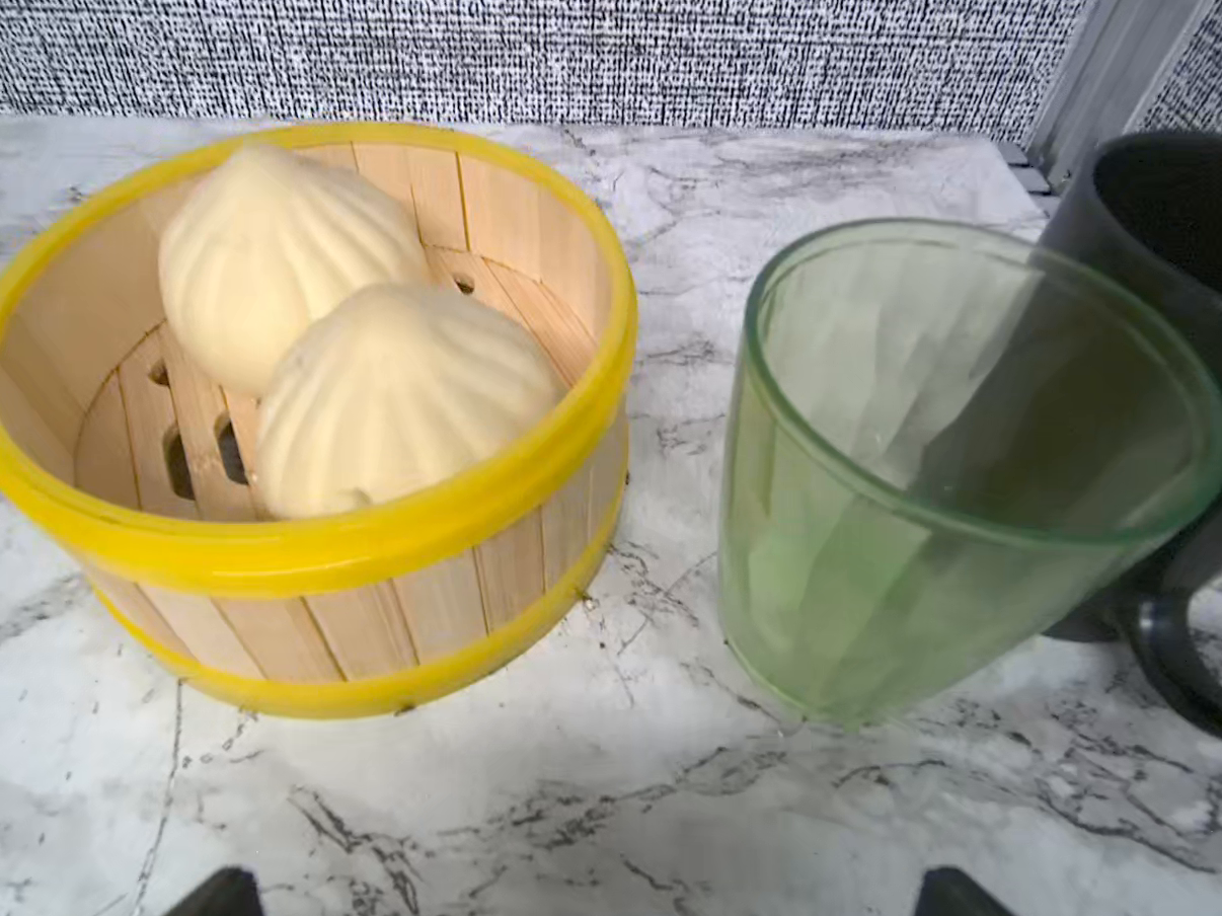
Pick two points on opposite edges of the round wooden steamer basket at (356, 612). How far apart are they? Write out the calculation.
Real span ≈ 17.5 cm
Opposite edges: (299, 127), (299, 714)
Span in pixels = 714 − 127 = 587 px
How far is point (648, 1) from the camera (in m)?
0.35
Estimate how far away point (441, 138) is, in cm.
22.8
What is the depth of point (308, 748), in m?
0.17
